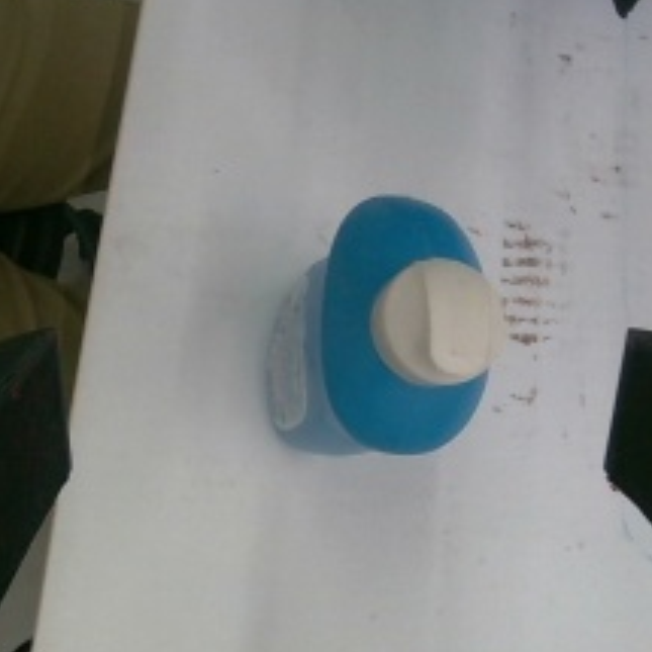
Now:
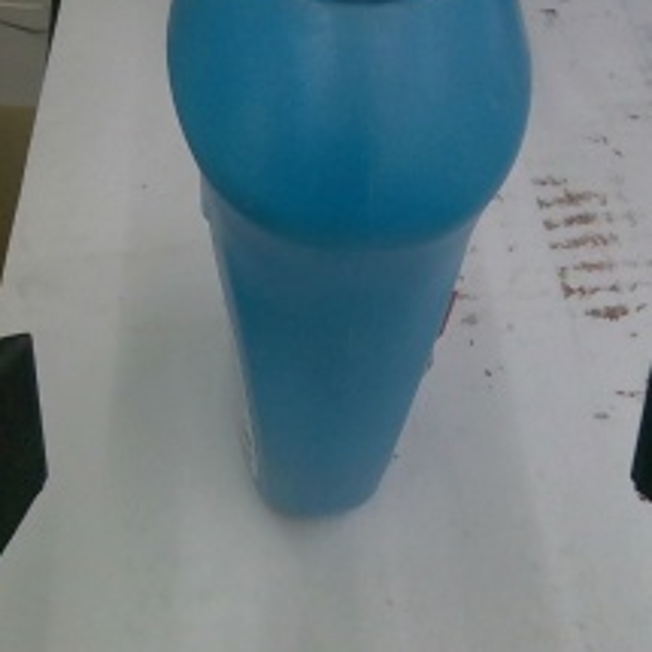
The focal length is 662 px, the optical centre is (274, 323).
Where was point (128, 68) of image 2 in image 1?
[212, 42]
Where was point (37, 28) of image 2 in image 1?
out of view
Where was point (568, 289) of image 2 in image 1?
[504, 316]
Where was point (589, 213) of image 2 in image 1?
[537, 258]
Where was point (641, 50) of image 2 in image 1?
[623, 114]
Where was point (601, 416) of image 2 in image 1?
[497, 411]
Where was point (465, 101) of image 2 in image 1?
[453, 417]
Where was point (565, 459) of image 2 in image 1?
[466, 433]
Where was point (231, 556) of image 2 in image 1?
[252, 462]
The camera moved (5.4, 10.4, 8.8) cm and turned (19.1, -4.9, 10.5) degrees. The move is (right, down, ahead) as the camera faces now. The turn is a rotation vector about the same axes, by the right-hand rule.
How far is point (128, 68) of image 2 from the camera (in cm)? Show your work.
In image 1: (212, 42)
Lens distortion: small
Without the rotation = (212, 42) rotated by (-19.1, 4.9, -10.5) degrees = (245, 287)
Shift in y = 287 - 68 = 219 px
Pixels from centre = 287 - 323 = -36 px
Depth = (focal length * move down - pixels from centre * move ahead) / shift = (662 * 10.4 - (-36) * 8.8) / 219 = (6884.8 - (-316.8)) / 219 = 7201.6 / 219 = 32.9 cm
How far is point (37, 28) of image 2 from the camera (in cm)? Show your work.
In image 1: out of view, so can't triangulate
Depth ~ 129.3 cm
